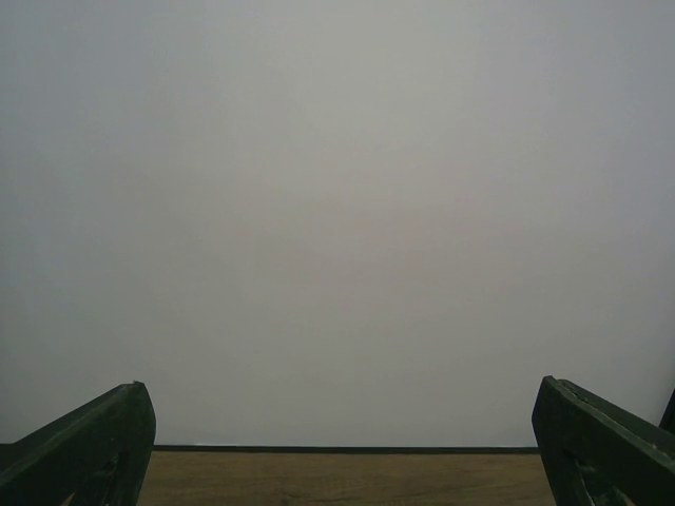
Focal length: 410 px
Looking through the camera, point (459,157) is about 597 millimetres away.
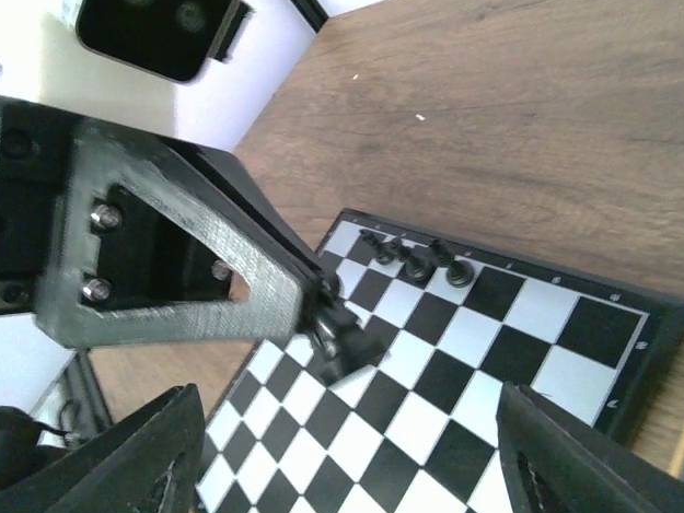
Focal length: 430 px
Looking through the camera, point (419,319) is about 293 millimetres away.
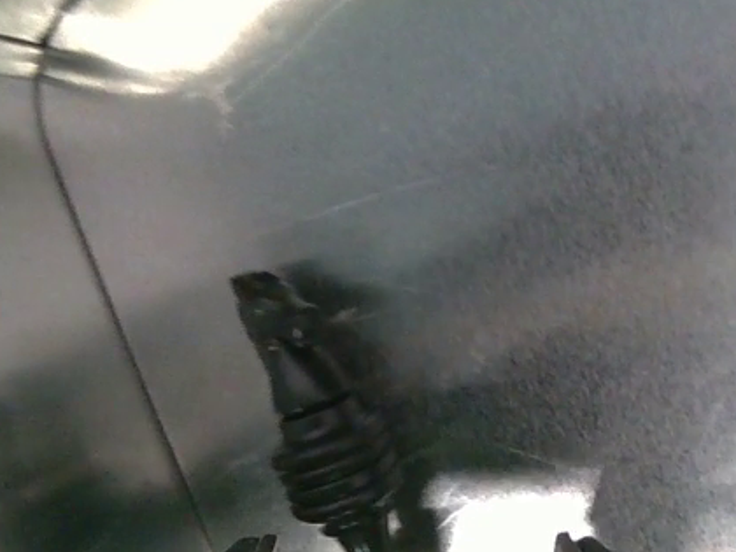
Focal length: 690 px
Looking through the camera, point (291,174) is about 108 millimetres away.
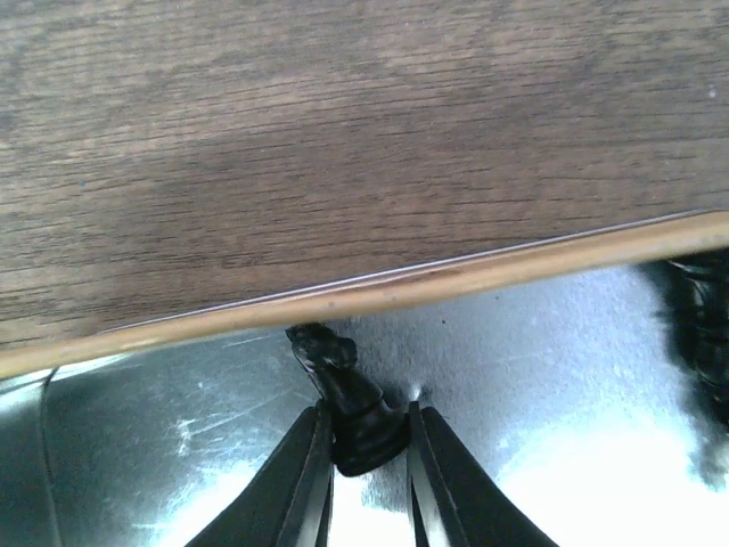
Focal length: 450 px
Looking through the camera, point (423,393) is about 102 millimetres away.
